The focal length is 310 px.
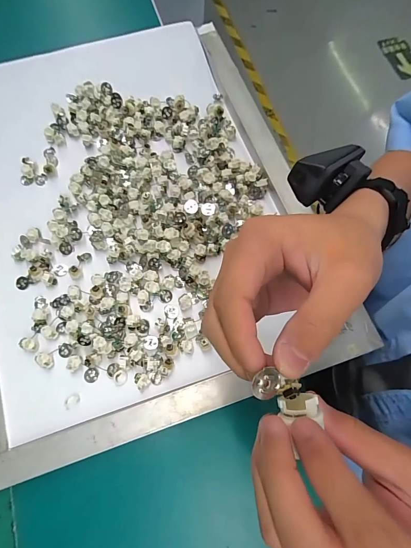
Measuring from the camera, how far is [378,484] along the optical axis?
13.8 cm

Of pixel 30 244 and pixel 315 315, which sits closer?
pixel 315 315

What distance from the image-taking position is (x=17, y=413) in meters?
0.281

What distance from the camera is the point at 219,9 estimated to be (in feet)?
5.934

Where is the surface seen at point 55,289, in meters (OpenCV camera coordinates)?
(-0.173, 0.021, 0.350)

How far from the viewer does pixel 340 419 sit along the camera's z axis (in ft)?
0.481

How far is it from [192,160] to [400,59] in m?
1.796

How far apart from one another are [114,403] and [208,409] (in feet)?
0.318

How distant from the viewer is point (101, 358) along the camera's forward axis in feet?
1.016

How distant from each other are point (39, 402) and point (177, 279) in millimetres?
193

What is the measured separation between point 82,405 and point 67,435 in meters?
0.033

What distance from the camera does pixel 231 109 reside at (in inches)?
17.62

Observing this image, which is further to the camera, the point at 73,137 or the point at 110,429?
the point at 73,137

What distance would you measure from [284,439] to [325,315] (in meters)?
0.059

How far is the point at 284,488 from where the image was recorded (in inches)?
4.46

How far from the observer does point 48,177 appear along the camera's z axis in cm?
41.1

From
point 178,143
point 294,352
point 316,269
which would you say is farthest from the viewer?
point 178,143

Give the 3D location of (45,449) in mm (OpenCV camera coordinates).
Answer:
(-148, 162, 260)

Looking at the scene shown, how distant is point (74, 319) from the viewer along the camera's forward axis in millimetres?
325

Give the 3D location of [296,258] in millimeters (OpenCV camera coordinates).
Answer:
(47, -7, 163)

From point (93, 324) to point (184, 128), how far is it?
0.911 ft

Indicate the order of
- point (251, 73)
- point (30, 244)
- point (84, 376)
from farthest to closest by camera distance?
point (251, 73)
point (30, 244)
point (84, 376)

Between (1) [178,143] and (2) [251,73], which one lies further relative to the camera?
(2) [251,73]
